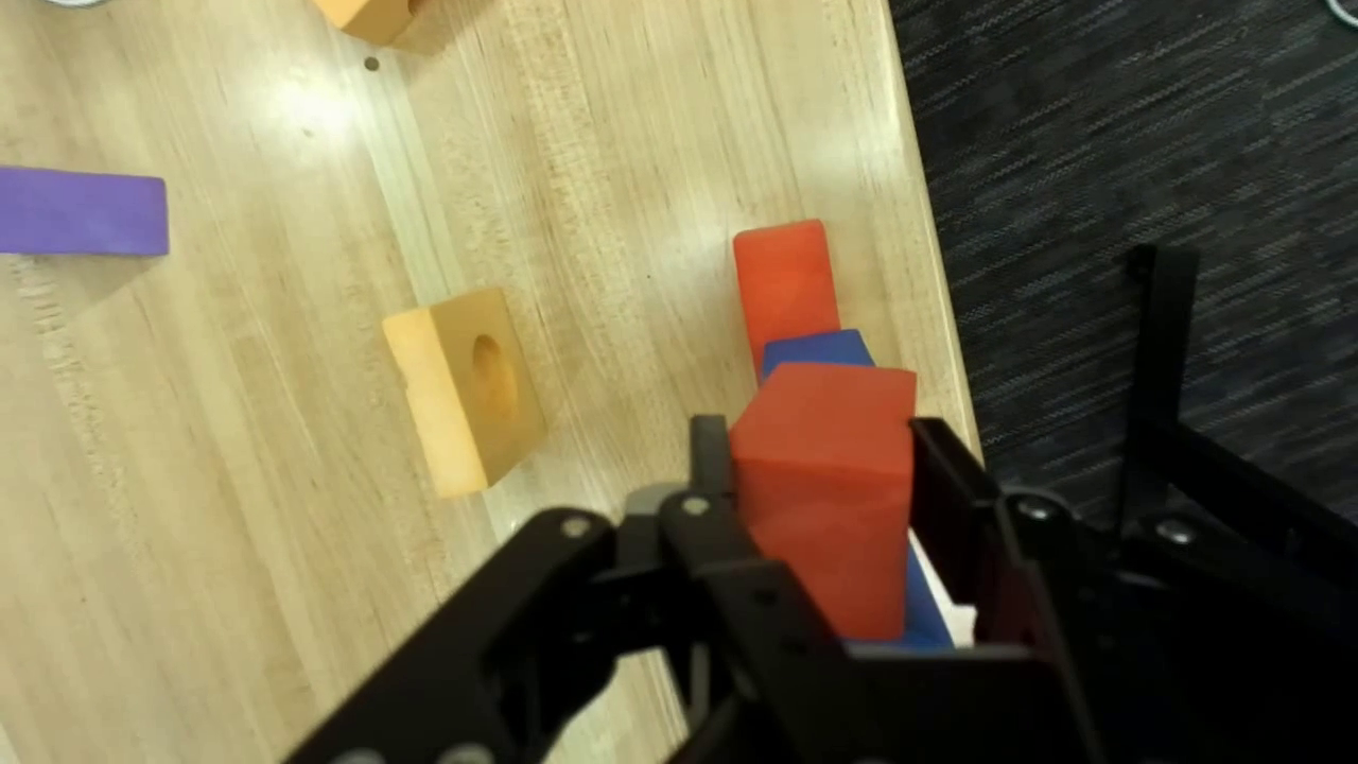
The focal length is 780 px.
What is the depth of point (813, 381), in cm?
17.8
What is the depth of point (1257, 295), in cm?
122.5
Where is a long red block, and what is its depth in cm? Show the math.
Location: (785, 277)
Edge pixels: (741, 303), (833, 287)
Size in the image = √((833 - 741)² + (303 - 287)²) = 93 px
Real size ≈ 3.6 cm
Distance = focal length × real size / size in the image = 780 × 3.6 / 93 = 30.2 cm
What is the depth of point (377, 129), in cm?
35.6
